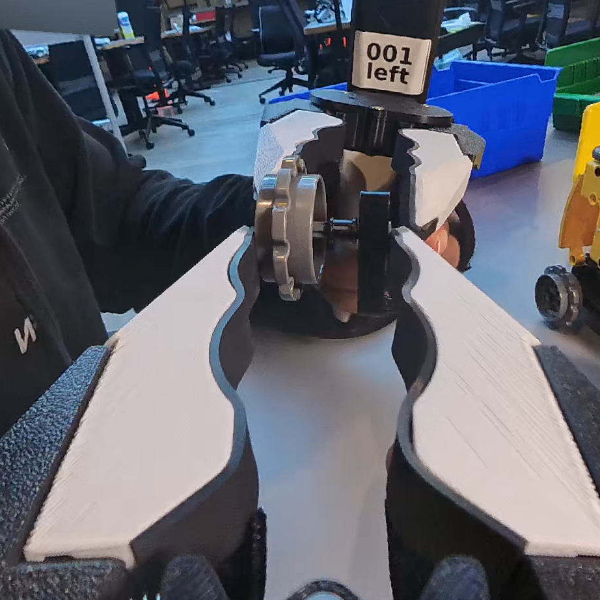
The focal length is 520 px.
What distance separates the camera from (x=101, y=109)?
348.1 centimetres

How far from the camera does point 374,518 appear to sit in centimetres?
23.8

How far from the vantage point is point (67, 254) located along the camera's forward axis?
35.1cm

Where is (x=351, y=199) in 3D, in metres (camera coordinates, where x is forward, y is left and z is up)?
(0.253, -0.027, 0.050)

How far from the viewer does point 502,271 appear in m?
0.401

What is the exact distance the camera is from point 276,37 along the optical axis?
4.775 m

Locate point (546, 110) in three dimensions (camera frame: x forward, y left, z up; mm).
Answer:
(563, -279, 215)

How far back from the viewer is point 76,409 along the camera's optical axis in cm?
8.3

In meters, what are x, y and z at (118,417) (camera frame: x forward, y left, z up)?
(0.081, 0.027, -0.017)

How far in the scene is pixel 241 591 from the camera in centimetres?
21.4

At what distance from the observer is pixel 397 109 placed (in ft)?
0.794

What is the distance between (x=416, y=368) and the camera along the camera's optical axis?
102 mm
